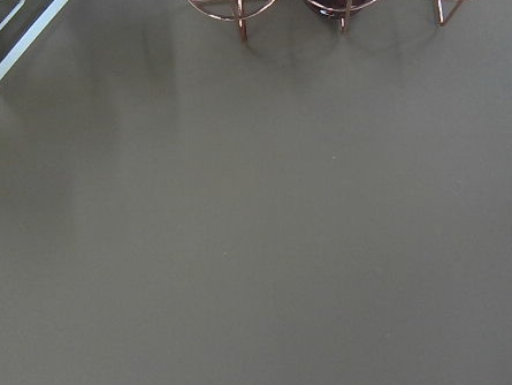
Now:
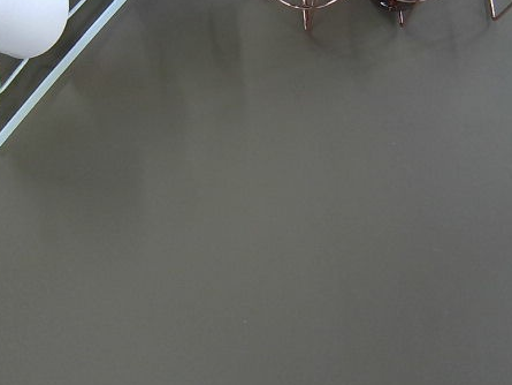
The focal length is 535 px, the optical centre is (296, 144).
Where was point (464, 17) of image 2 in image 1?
[409, 23]
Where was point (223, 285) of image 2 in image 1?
[153, 305]
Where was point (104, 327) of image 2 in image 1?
[33, 347]
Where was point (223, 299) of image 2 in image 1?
[153, 319]
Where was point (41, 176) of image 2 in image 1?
out of view
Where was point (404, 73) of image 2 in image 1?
[344, 83]
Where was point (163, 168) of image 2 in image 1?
[94, 185]
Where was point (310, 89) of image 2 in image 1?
[245, 101]
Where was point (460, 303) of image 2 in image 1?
[399, 326]
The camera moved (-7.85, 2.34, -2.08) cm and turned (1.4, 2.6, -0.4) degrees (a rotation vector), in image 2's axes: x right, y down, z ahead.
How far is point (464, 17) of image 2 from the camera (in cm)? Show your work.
Same point in image 1: (409, 23)
Lens distortion: small
With the camera's turn undone = (409, 23) rotated by (-1.4, -2.6, 0.4) degrees = (384, 38)
Shift in x = 384 - 464 = -80 px
Pixels from centre = 384 - 296 = 88 px
Depth = (focal length * move right - pixels from centre * move ahead) / shift = (535 * (-7.85) - 88 * (-2.08)) / (-80) = (-4199.75 - (-183.04)) / (-80) = -4016.71 / (-80) = 50.2 cm
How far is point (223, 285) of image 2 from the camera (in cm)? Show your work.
Same point in image 1: (153, 305)
Lens distortion: small
With the camera's turn undone = (153, 305) rotated by (-1.4, -2.6, 0.4) degrees = (124, 321)
Shift in x = 124 - 223 = -99 px
Pixels from centre = 124 - 296 = -172 px
Depth = (focal length * move right - pixels from centre * move ahead) / shift = (535 * (-7.85) - (-172) * (-2.08)) / (-99) = (-4199.75 - 357.76) / (-99) = -4557.51 / (-99) = 46.0 cm
